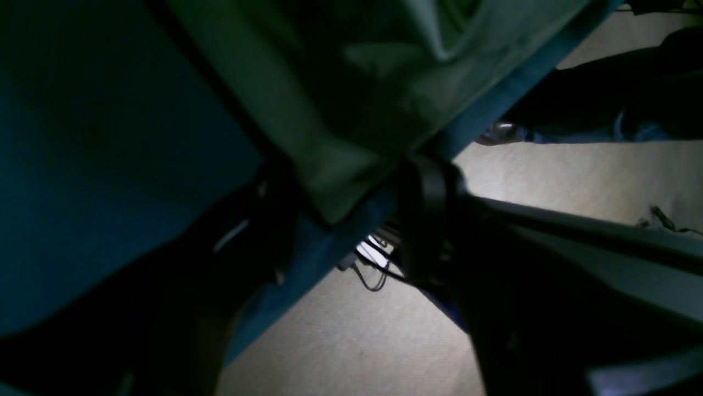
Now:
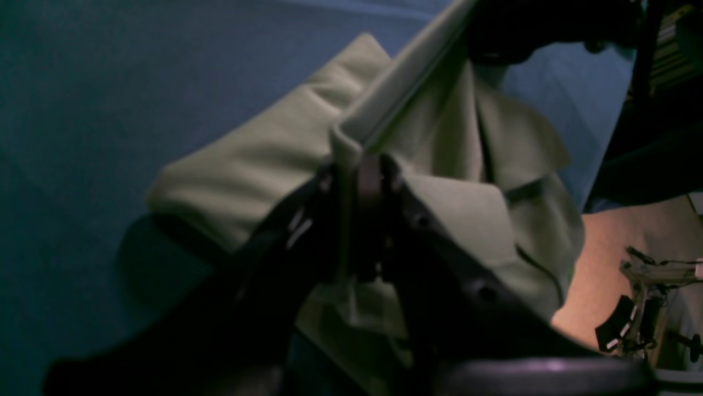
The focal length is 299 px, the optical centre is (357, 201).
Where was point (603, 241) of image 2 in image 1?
[630, 193]
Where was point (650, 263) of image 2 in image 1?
[669, 227]
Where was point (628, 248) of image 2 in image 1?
[653, 208]
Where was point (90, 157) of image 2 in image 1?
out of view
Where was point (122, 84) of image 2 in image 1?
out of view
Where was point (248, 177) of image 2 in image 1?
out of view
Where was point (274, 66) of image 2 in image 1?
out of view
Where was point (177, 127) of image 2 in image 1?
out of view
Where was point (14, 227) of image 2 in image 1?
out of view
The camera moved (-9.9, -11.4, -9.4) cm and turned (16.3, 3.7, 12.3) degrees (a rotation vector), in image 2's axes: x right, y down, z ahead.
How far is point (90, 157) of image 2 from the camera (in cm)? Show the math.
In image 1: out of view, so can't triangulate
Depth by eye ≈ 14.0 cm
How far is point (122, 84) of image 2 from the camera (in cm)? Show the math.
In image 1: out of view, so can't triangulate
Depth by eye ≈ 14.9 cm
